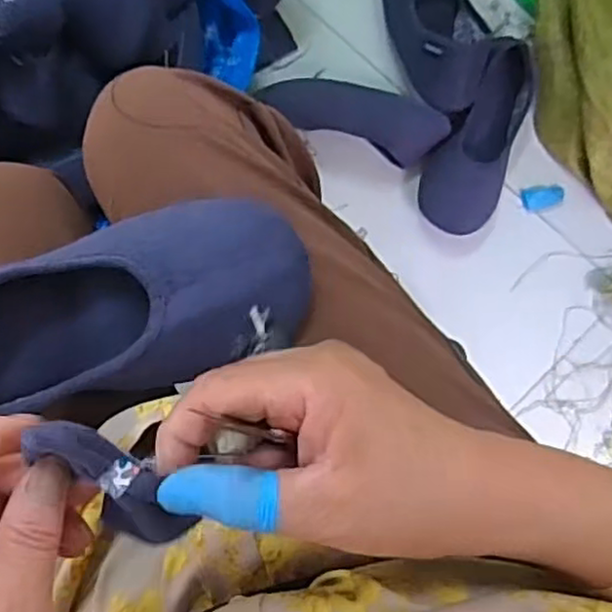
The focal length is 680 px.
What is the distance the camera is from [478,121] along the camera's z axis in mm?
908

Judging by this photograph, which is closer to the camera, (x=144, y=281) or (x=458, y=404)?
(x=144, y=281)

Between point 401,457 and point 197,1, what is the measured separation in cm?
80.0

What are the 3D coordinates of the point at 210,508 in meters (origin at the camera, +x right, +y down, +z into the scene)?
(-0.034, 0.071, 0.230)

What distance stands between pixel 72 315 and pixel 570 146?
0.749m

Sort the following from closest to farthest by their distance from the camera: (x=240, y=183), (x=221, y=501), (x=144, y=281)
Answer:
(x=221, y=501), (x=144, y=281), (x=240, y=183)

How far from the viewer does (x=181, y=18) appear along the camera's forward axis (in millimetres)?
868

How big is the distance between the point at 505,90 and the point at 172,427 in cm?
79.2

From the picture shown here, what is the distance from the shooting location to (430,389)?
0.424m

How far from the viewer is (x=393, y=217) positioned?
3.049 ft

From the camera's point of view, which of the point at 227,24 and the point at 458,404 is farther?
the point at 227,24

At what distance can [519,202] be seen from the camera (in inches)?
37.51

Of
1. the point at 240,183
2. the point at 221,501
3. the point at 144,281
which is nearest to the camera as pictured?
the point at 221,501

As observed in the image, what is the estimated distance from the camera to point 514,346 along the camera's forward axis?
0.936 m

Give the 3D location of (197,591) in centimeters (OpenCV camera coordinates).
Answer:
(-5.3, 13.8, 31.5)

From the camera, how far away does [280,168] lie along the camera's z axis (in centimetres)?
44.2

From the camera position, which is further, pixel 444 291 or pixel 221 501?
pixel 444 291

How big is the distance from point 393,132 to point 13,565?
2.570ft

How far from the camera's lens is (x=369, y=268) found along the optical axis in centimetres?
44.5

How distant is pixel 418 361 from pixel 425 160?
0.539 meters

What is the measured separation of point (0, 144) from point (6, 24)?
139 millimetres

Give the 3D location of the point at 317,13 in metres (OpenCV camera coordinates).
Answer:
(0.009, -0.391, 0.970)

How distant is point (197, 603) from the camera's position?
1.044 feet
